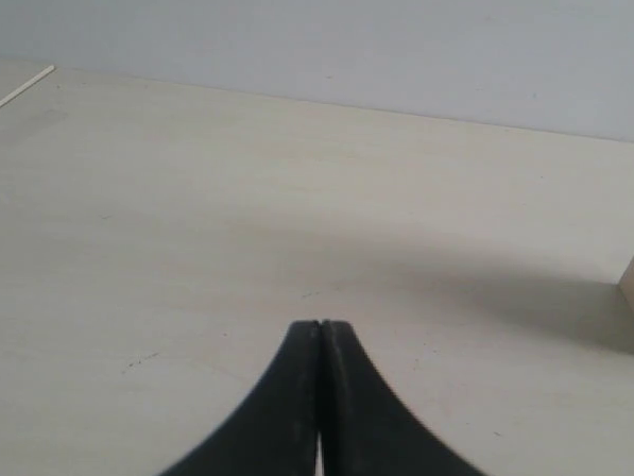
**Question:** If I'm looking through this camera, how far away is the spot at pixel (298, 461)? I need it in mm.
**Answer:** 67 mm

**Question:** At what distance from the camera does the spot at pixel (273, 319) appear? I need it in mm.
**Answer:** 356 mm

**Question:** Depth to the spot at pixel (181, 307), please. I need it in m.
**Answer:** 0.356 m

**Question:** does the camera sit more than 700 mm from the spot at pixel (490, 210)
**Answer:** no

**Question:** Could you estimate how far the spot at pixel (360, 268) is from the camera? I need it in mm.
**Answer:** 407 mm

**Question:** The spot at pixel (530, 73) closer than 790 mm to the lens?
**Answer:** yes

